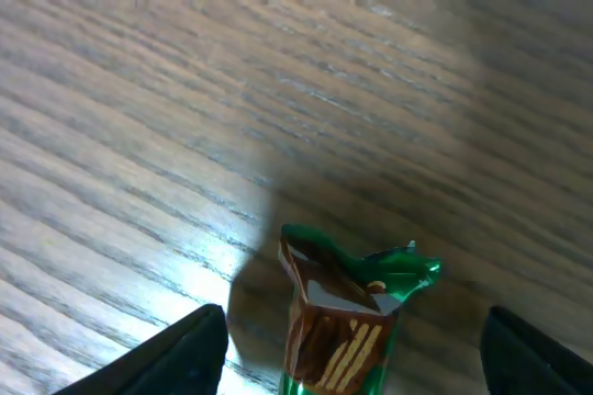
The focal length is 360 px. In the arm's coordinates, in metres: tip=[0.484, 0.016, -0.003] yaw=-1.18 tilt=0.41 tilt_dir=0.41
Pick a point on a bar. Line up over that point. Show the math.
Bar: pixel (337, 324)
Where the gripper would land: (347, 324)
Error right in the picture ≈ -0.002 m
Error up in the picture ≈ 0.006 m
Picture right, in the arm's axes = (cos(yaw), sin(yaw)) = (cos(-1.18), sin(-1.18)) = (0.381, -0.925)
Picture up, in the arm's axes = (-sin(yaw), cos(yaw)) = (0.925, 0.381)
Move = error right * picture right + error up * picture up = -0.002 * (0.381, -0.925) + 0.006 * (0.925, 0.381) = (0.005, 0.004) m
Target = tip + move = (0.484, 0.016) + (0.005, 0.004) = (0.489, 0.020) m
Distance to move = sqrt(0.005^2 + 0.004^2) = 0.006 m
Lined up to begin with (within 0.02 m)? 0.006 < 0.02, so yes
